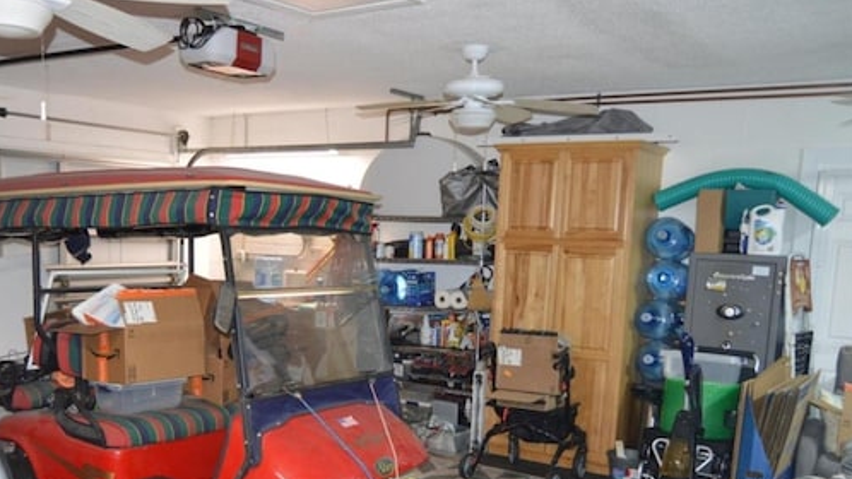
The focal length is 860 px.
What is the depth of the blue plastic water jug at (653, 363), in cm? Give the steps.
Edges: (650, 340), (650, 385)
True size: about 33.2 cm
Size in the image = 385 - 340 = 45 px
Depth = focal length * true size / size in the image = 860 * 33.2 / 45 = 634.5 cm
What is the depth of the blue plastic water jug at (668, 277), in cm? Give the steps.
Edges: (644, 280), (687, 280)
True size: about 31.3 cm
Size in the image = 687 - 644 = 43 px
Depth = focal length * true size / size in the image = 860 * 31.3 / 43 = 626.0 cm
